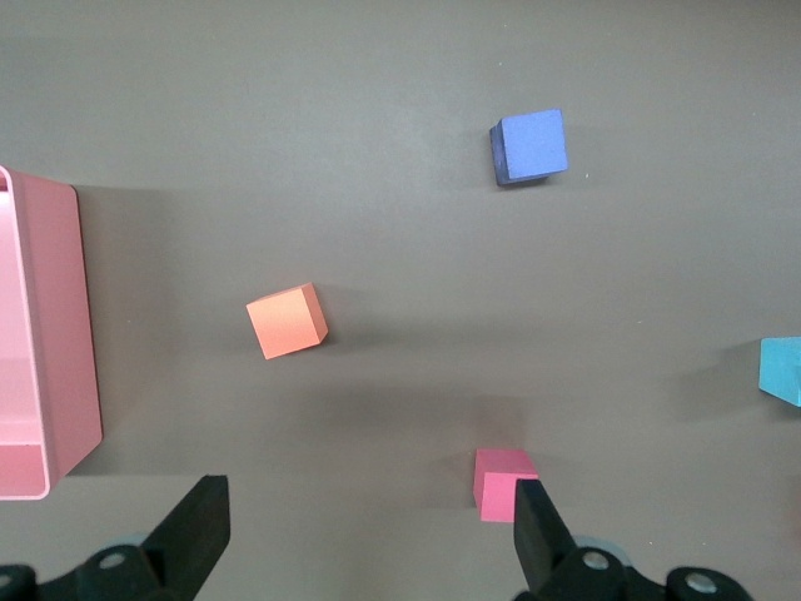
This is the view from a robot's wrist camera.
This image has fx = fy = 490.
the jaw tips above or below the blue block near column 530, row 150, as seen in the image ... below
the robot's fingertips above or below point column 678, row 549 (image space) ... above
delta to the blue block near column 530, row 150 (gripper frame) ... right: 132 mm; up: 186 mm; forward: 325 mm
